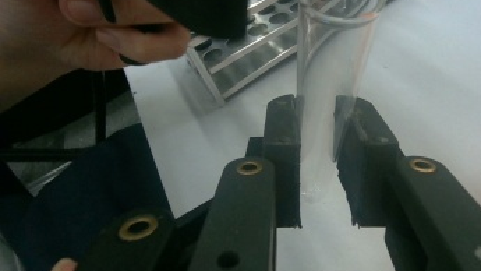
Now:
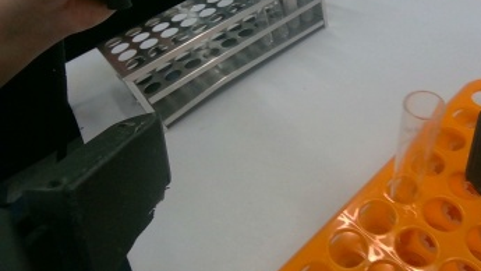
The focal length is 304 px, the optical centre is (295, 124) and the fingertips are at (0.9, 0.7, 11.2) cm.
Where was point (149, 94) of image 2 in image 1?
[209, 63]
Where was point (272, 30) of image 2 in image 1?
out of view
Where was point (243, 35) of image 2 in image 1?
out of view
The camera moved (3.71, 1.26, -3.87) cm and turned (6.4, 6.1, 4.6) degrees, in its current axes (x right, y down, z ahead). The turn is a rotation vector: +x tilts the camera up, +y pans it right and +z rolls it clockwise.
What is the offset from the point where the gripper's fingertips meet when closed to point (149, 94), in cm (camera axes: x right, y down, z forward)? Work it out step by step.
Same point in image 1: (209, 63)
Lens distortion: small
With the camera's turn undone = (209, 63) rotated by (-6.4, -6.1, -4.6) degrees = (171, 105)
Shift in x = 171 - 149 = 22 px
Pixels from centre = 171 - 295 = -124 px
Depth = (focal length · move right - pixels from centre · move ahead) / shift = (304 · 3.71 - (-124) · (-3.87)) / 22 = (1127.84 - 479.88) / 22 = 647.96 / 22 = 29.5 cm
Right of the camera = (x - centre x) · depth / focal length = (149 - 295) · 29.5 / 304 = -14.2 cm
Down from the camera = (y - centre y) · depth / focal length = (94 - 124) · 29.5 / 304 = -2.9 cm
Offset = (right, down, depth) - fingertips = (-14.2, -2.9, 29.5) - (0.9, 0.7, 11.2) = (-15.1, -3.6, 18.3) cm
Between the fingers? no
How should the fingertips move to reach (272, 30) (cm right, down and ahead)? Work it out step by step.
Same point in image 1: out of view, so can't triangulate
Depth by eye ≈ 34.6 cm
Right of the camera = (x - centre x) · depth / focal length = (272 - 295) · 34.6 / 304 = -2.6 cm
Down from the camera = (y - centre y) · depth / focal length = (30 - 124) · 34.6 / 304 = -10.7 cm
Offset = (right, down, depth) - fingertips = (-2.6, -10.7, 34.6) - (0.9, 0.7, 11.2) = (-3.5, -11.4, 23.4) cm
Between the fingers? no
